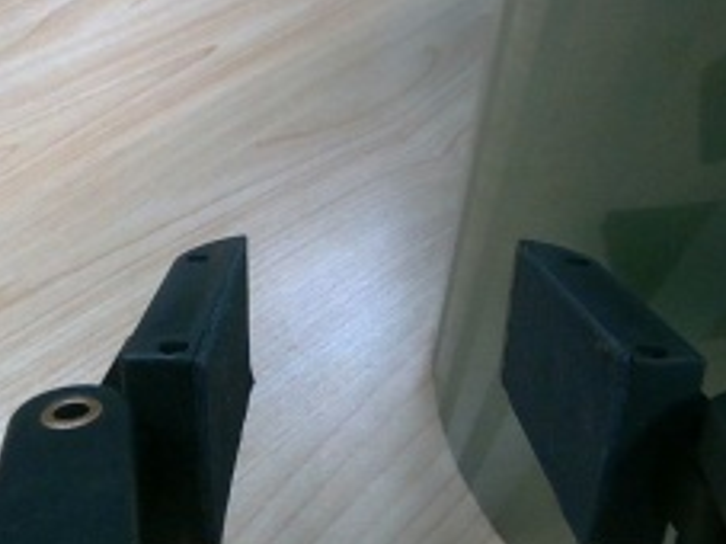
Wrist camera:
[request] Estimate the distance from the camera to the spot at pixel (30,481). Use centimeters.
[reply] 5.9 cm
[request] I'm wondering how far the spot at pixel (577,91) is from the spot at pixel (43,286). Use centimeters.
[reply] 16.7 cm
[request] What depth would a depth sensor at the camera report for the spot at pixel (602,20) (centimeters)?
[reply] 10.3 cm
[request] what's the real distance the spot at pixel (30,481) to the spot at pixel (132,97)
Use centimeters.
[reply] 23.1 cm
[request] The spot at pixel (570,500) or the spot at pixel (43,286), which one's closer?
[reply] the spot at pixel (570,500)
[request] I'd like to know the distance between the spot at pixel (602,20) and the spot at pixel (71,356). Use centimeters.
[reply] 16.2 cm
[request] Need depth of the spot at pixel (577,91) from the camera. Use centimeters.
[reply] 11.3 cm
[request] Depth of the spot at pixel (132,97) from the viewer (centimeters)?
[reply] 26.5 cm
